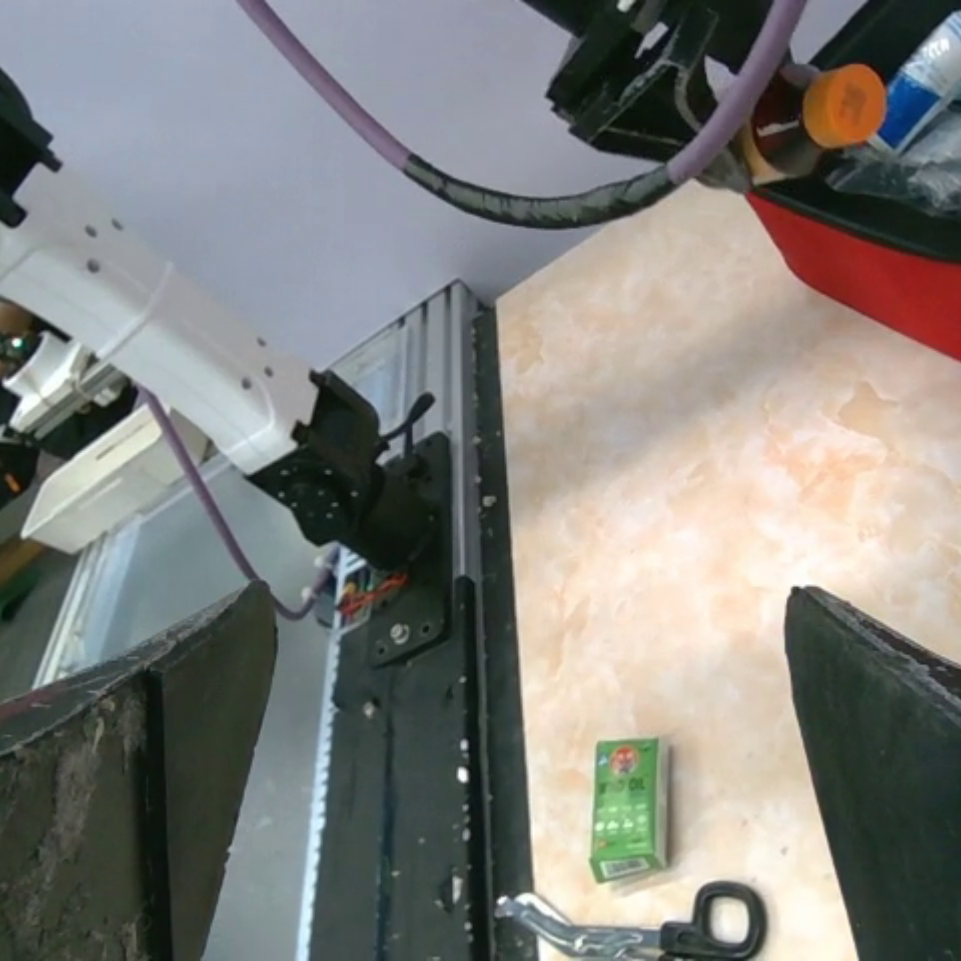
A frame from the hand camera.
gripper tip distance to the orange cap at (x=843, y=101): 27.2 cm
